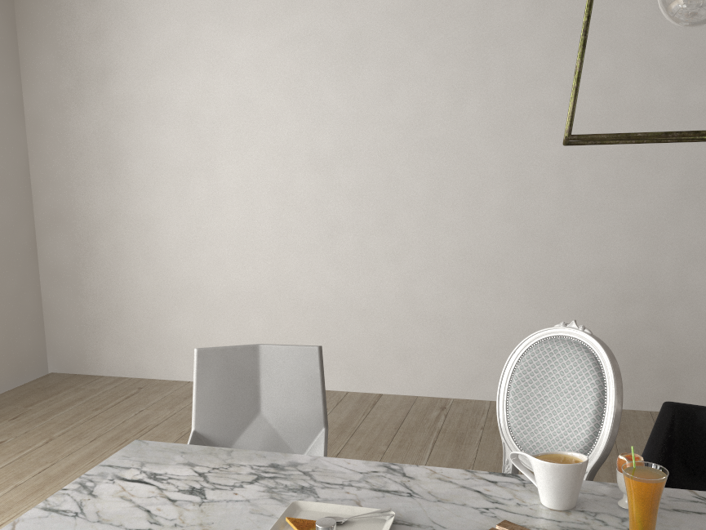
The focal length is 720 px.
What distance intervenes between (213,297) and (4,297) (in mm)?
1212

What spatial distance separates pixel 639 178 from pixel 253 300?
83.5 inches

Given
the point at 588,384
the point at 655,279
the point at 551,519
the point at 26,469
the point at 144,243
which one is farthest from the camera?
the point at 144,243

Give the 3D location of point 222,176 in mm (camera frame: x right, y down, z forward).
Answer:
(-728, -491, 4043)

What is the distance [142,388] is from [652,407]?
2.77 m

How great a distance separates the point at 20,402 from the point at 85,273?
2.76ft

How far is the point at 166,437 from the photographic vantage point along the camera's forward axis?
339 cm

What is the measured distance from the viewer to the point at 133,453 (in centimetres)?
170

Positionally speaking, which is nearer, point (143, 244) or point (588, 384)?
point (588, 384)

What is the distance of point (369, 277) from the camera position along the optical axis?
389 centimetres

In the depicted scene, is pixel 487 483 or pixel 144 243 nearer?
pixel 487 483

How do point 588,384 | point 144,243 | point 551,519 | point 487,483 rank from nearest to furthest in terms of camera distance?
point 551,519 < point 487,483 < point 588,384 < point 144,243

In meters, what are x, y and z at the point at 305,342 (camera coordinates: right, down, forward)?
(-0.27, 0.44, 4.05)

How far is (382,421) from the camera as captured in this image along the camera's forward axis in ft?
11.6

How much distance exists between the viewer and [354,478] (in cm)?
154

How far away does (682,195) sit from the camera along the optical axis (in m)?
3.43

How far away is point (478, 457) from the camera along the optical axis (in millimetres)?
3072

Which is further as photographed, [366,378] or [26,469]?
[366,378]

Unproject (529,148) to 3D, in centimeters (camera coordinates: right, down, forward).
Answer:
(87, -57, 358)

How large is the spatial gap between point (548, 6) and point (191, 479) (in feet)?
9.39

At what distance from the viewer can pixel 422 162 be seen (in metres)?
3.73

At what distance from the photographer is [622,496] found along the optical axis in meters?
1.43

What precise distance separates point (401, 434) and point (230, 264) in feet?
4.68
